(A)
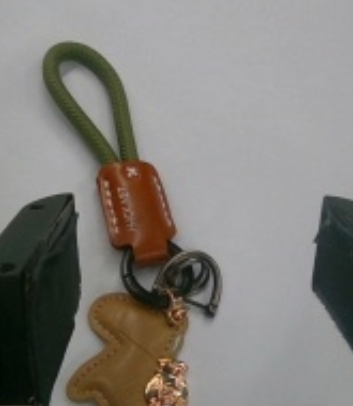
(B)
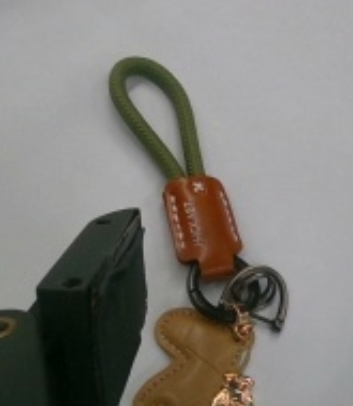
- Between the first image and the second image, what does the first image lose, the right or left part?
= left
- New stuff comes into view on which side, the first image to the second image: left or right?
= left
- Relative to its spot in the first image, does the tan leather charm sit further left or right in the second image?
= right
